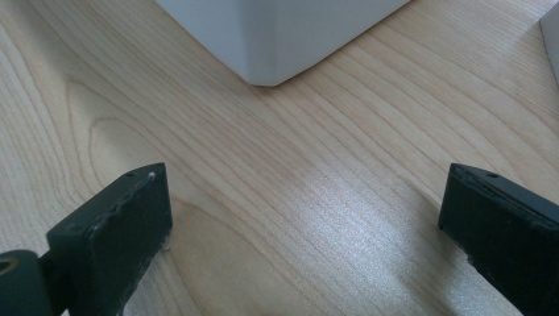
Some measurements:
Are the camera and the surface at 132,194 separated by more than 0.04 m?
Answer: Yes
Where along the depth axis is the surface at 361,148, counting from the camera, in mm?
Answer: 111 mm
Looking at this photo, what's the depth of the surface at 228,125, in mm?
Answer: 117 mm
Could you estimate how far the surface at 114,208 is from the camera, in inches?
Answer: 2.4 in
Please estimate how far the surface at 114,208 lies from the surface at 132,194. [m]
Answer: 0.007 m
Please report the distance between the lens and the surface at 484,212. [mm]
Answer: 70 mm
